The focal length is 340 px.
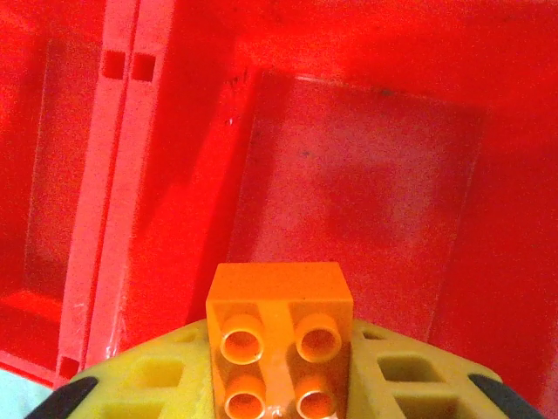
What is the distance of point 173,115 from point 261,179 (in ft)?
0.227

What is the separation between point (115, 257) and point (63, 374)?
0.042 meters

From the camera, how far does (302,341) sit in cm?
7.3

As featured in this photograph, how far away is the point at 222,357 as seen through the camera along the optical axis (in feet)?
0.240

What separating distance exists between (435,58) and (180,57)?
0.074 meters

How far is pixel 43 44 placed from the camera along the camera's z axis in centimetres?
17.3

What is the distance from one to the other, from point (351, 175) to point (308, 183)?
20mm

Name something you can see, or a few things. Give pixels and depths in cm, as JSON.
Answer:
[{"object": "orange lego", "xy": [281, 340], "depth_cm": 7.3}]

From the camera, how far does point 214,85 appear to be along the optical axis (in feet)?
0.375

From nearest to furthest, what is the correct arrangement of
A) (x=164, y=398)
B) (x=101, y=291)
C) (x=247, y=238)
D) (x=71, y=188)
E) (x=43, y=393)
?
1. (x=164, y=398)
2. (x=101, y=291)
3. (x=247, y=238)
4. (x=71, y=188)
5. (x=43, y=393)

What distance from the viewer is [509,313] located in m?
0.092

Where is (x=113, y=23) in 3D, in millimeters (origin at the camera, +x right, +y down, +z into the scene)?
(-42, -49, 88)

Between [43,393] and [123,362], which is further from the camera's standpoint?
[43,393]

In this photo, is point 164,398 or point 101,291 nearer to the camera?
point 164,398

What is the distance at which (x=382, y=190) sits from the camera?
0.149m

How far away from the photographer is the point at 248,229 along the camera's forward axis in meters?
0.163

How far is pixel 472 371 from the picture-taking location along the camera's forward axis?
0.063 metres

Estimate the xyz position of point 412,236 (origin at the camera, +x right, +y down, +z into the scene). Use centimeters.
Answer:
(6.0, 1.1, 14.8)
